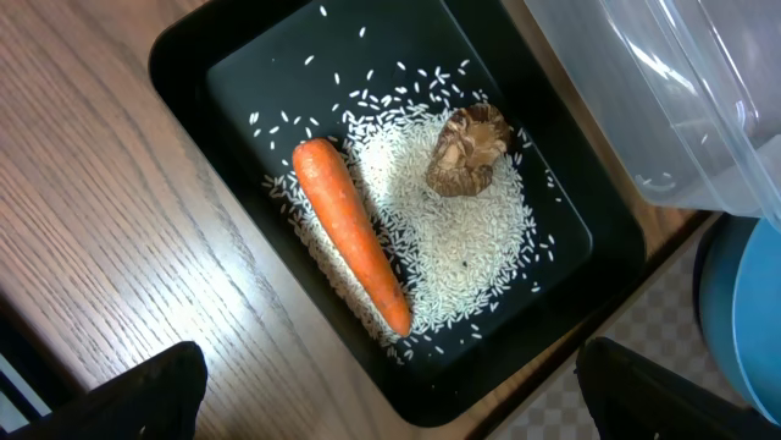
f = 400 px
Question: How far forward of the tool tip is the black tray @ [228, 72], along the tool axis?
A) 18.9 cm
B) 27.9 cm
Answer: A

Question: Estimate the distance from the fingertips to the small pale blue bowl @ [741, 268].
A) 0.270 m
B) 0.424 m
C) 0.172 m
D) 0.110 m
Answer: A

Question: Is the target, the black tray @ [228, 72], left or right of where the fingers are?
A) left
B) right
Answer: A

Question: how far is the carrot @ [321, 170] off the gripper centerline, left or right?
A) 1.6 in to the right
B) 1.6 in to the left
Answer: B

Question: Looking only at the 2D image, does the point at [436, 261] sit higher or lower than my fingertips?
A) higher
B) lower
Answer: A

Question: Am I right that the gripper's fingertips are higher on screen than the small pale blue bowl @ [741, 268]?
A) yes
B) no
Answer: B

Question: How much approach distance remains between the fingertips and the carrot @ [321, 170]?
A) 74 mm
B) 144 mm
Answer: B

